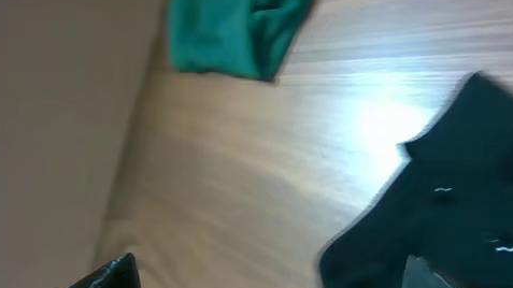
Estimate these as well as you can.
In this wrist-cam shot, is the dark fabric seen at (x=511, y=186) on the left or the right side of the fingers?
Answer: right
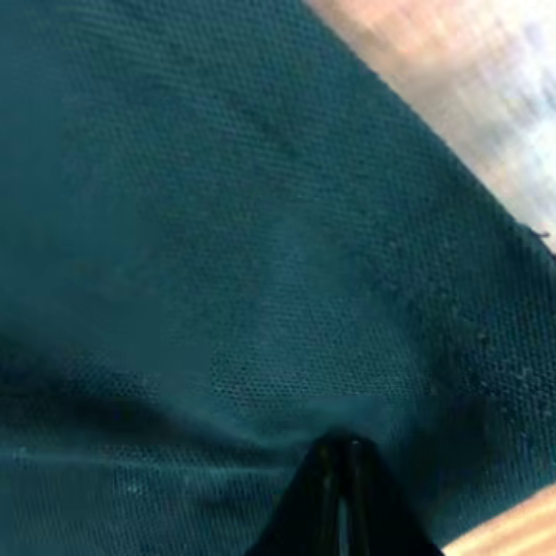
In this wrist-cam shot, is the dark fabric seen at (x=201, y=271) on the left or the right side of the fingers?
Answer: left
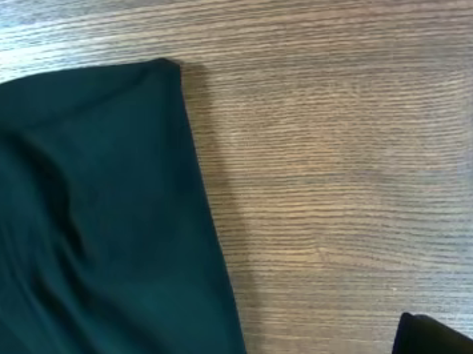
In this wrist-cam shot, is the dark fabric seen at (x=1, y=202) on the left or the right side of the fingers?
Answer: left
